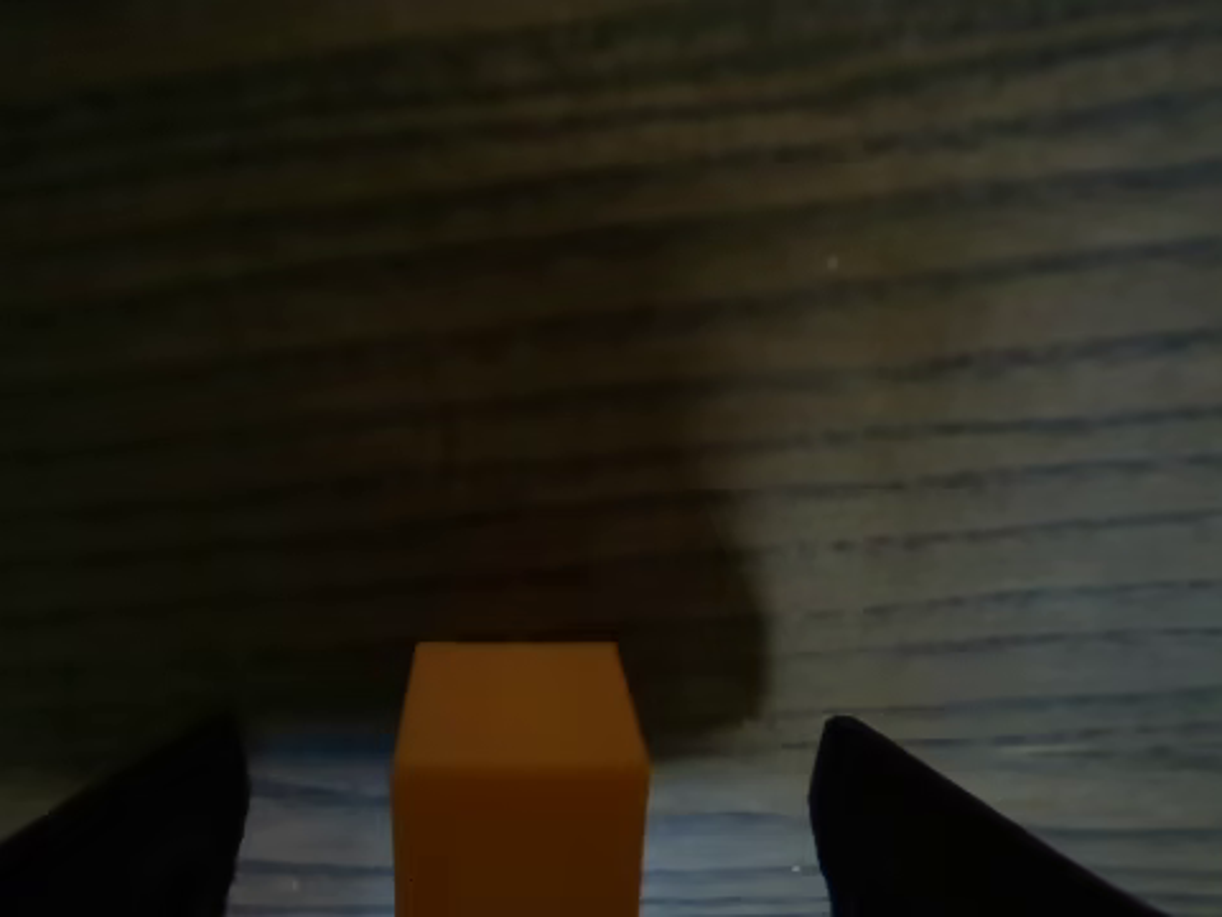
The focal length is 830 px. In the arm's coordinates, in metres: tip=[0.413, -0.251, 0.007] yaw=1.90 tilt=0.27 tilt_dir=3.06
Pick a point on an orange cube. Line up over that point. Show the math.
Orange cube: at (518, 760)
Going straight down, the gripper lands at: (521, 766)
Error right in the picture ≈ -0.002 m
Error up in the picture ≈ 0.008 m
Picture right, in the arm's axes = (cos(yaw), sin(yaw)) = (cos(1.90), sin(1.90)) = (-0.323, 0.946)
Picture up, in the arm's axes = (-sin(yaw), cos(yaw)) = (-0.946, -0.323)
Move = error right · picture right + error up · picture up = -0.002 · (-0.323, 0.946) + 0.008 · (-0.946, -0.323) = (-0.007, -0.004) m
Goal = tip + move = (0.413, -0.251) + (-0.007, -0.004) = (0.406, -0.255) m
Distance to move = √((-0.007)² + (-0.004)²) = 0.008 m
Already lined up (within 0.02 m)? 0.008 < 0.02, so yes
